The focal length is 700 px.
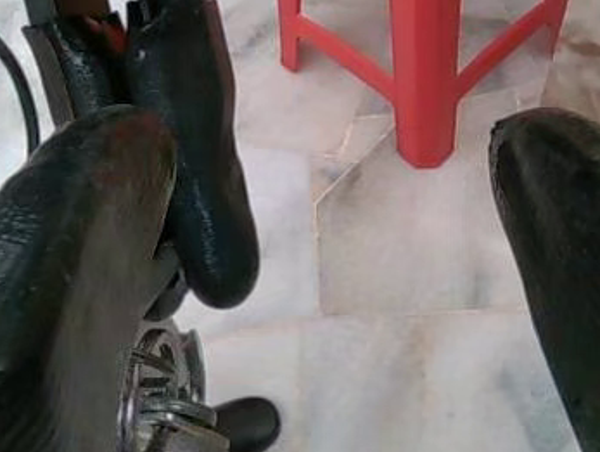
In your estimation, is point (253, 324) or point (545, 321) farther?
point (253, 324)

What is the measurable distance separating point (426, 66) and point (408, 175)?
267 mm

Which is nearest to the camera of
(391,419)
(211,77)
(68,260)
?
(68,260)

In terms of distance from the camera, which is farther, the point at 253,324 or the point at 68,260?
the point at 253,324

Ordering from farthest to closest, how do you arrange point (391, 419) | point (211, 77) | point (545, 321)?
point (391, 419) → point (211, 77) → point (545, 321)

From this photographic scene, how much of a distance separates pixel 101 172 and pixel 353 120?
1057mm

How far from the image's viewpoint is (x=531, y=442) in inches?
31.12

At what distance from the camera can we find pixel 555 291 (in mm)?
82

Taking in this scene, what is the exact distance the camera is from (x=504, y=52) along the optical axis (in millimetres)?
879

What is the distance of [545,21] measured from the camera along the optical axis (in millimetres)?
919

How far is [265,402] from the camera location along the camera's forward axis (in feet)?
2.81

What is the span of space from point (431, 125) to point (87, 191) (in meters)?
0.83

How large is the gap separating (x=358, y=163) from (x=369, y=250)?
0.519 ft

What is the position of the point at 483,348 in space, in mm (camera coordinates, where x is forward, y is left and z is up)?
(861, -222, -148)

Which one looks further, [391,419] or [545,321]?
[391,419]

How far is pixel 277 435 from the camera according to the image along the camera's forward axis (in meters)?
0.85

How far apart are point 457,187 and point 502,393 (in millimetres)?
304

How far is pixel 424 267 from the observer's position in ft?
3.08

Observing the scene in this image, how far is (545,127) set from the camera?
8.7 cm

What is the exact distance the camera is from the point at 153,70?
0.15 meters

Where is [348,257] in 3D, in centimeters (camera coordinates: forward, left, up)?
(96.8, -6.6, -4.1)

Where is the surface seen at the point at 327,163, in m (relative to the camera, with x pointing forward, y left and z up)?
(1.072, -0.041, 0.097)

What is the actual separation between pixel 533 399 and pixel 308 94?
0.61 m
